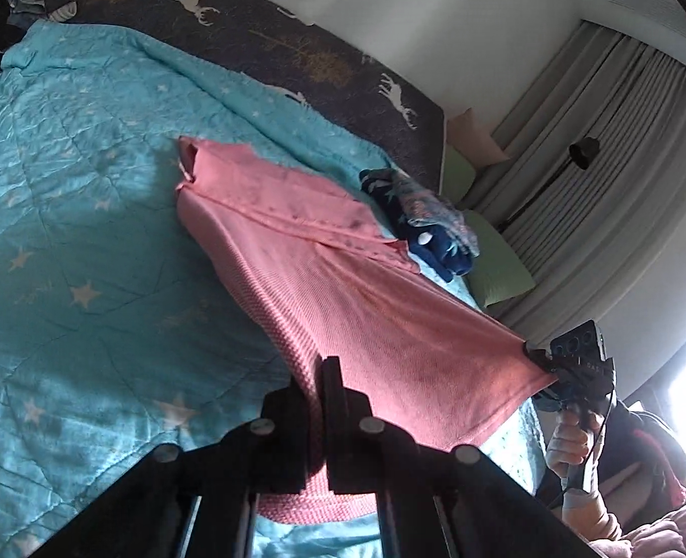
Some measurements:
Can you tell how far the green pillow at pixel (504,271) is from the camera (centimeters)? Digits only.
=> 115.9
Can you tell how far the point at (305,90) is from the camera (centimeters)? Digits only.
=> 90.3
Can you tell how far the point at (86,348) is from the camera (centimeters)? Digits only.
=> 15.0
Can you tell how far the point at (82,383) is from the camera (centimeters)? Digits only.
=> 13.3
Can you tell how far the point at (331,89) is from the camera (centimeters)? Digits only.
=> 96.7
Can you tell how far the point at (471,86) is from the camera (centimeters)? Digits only.
=> 126.1
Is it the case that the point at (499,150) is closer to the camera than the point at (394,452)?
=> no
